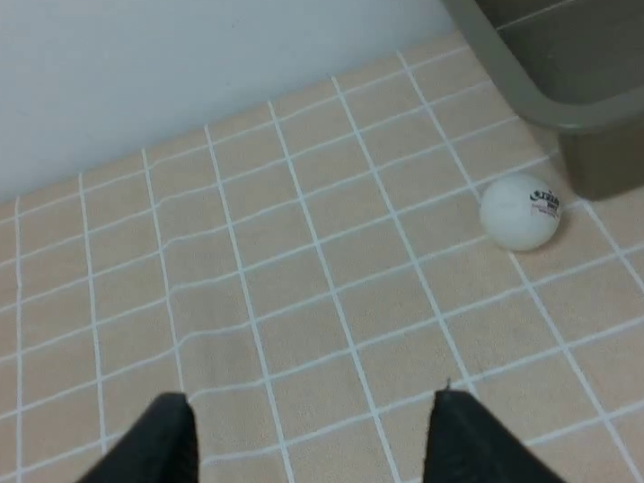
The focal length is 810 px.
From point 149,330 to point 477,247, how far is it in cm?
18.9

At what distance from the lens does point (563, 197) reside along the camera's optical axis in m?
0.446

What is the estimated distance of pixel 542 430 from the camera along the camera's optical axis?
0.366m

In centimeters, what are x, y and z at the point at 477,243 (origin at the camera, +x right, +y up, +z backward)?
(8.4, -0.1, -44.2)

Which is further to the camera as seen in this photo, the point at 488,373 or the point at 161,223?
the point at 161,223

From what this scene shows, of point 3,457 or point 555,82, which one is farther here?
point 555,82

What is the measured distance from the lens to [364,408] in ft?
1.292

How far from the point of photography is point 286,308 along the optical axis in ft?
1.459

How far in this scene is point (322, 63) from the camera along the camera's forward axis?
22.31 inches

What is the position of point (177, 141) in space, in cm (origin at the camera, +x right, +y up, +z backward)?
(-10.1, 7.0, -56.2)

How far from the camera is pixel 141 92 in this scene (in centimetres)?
54.9

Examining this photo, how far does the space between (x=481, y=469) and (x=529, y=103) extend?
0.302 m

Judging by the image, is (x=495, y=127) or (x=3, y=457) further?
(x=495, y=127)

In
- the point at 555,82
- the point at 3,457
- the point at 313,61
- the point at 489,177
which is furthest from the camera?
the point at 313,61

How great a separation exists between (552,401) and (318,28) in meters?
0.299

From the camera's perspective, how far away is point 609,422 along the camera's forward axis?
0.361 m

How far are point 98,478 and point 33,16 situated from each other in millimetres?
462

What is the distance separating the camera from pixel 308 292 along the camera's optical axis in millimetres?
448

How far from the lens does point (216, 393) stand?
0.417 meters

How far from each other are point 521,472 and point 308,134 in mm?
452

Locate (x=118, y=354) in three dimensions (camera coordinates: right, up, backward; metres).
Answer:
(-0.115, -0.064, -0.453)

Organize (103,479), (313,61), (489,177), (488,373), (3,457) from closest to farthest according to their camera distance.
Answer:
(103,479)
(488,373)
(3,457)
(489,177)
(313,61)

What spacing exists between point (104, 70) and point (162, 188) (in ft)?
0.283
